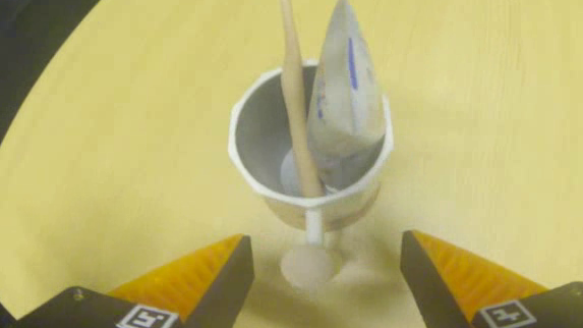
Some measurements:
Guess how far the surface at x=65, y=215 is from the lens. Close to 25.7 cm.
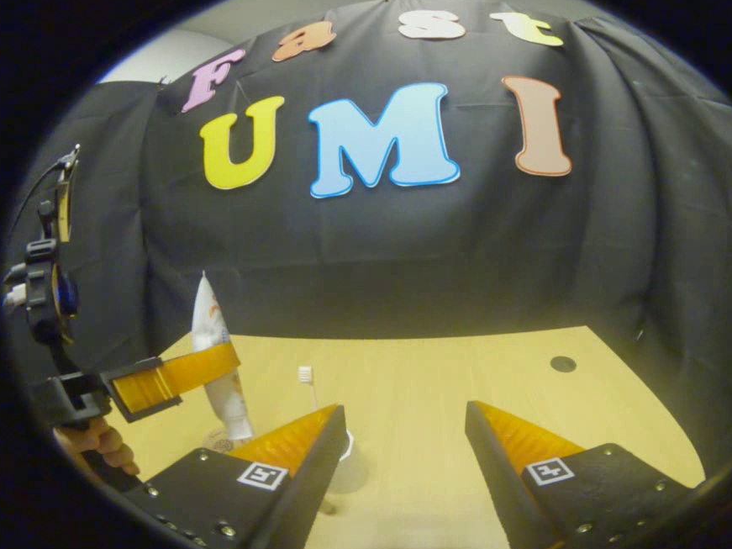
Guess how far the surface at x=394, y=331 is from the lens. Close to 65.4 cm.
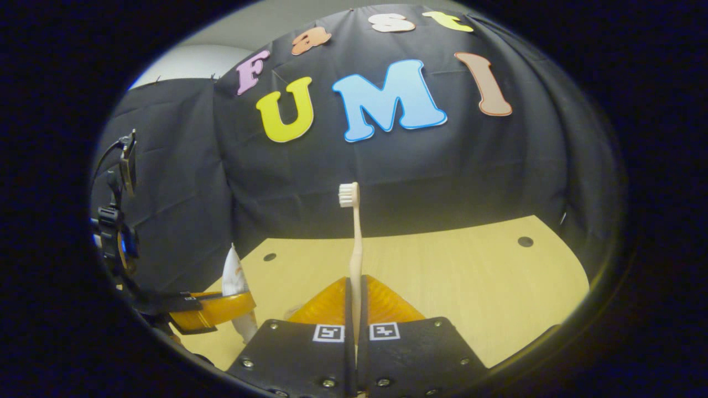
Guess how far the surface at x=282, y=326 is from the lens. Close to 6.3 cm.
